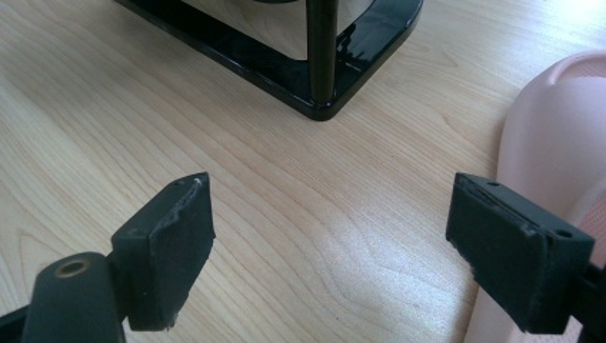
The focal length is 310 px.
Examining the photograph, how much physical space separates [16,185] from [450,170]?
28.1 cm

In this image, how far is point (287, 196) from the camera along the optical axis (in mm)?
189

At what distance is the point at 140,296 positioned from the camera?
6.5cm

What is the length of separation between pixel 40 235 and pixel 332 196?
177 mm

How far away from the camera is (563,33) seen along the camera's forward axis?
0.242 m

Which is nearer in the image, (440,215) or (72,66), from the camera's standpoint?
(440,215)

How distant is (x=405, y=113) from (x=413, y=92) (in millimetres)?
21

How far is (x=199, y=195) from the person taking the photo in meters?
0.085

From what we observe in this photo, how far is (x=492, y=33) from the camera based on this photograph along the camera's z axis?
0.808 feet

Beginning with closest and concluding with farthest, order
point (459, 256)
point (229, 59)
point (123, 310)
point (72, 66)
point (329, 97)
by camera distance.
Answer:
point (123, 310)
point (459, 256)
point (329, 97)
point (229, 59)
point (72, 66)

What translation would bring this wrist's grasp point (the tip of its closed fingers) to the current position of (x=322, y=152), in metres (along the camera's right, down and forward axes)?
(0.004, -0.019, 0.090)

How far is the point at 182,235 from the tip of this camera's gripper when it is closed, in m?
0.054

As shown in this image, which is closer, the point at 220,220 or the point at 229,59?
the point at 220,220

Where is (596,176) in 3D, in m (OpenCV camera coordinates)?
(0.106, 0.002, 0.112)

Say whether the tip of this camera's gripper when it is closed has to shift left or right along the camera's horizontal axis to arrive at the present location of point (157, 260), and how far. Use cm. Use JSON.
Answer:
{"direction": "left", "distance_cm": 3.9}

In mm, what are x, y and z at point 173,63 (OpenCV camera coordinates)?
(-105, -88, 252)

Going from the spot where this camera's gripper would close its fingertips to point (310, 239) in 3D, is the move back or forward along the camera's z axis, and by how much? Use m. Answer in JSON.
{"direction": "forward", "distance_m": 0.063}

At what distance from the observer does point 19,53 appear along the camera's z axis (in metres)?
0.270

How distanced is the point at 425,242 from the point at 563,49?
7.68 inches

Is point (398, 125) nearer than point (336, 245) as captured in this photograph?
No

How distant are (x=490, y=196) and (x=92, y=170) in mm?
228

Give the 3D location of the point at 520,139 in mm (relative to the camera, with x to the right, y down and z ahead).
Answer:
(120, -18, 170)

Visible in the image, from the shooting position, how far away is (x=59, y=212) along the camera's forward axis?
0.192 metres

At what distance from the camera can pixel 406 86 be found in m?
0.225

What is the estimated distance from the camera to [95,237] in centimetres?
18.3

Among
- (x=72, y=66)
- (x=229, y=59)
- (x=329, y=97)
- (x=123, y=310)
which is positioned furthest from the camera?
(x=72, y=66)
